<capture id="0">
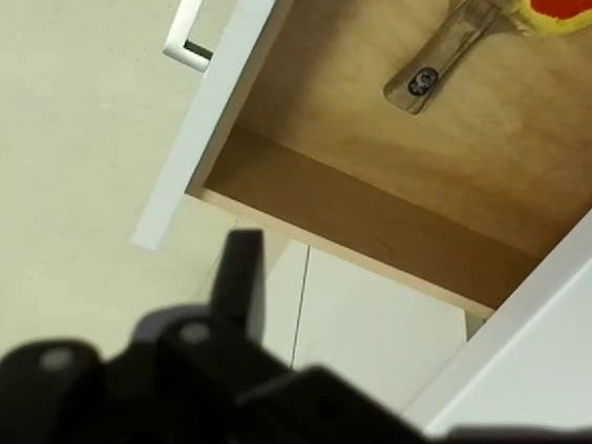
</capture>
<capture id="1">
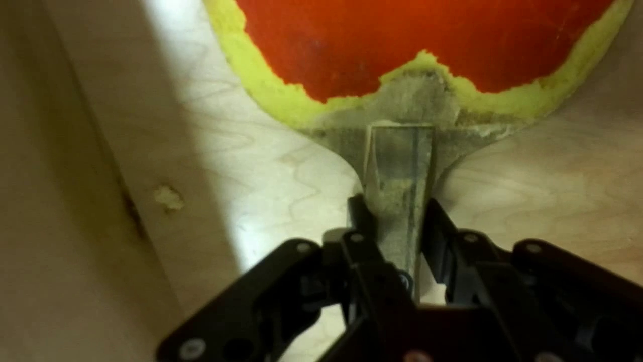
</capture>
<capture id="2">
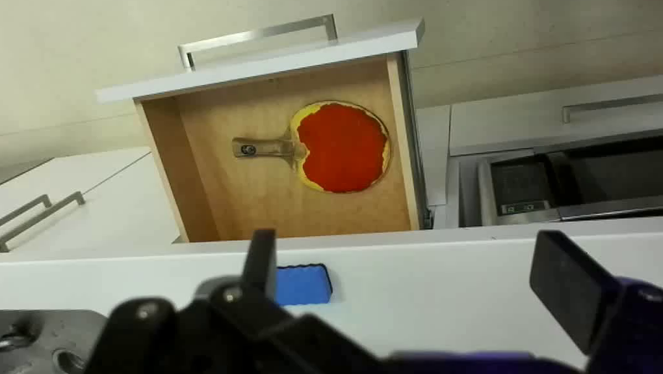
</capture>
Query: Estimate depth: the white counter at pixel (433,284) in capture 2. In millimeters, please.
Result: 619 mm
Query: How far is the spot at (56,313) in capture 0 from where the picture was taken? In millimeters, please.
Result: 1654 mm
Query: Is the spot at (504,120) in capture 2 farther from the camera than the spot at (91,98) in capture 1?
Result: yes
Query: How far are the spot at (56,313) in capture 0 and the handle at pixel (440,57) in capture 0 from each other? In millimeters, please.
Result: 1298 mm
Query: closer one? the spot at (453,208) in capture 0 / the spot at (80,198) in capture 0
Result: the spot at (453,208) in capture 0
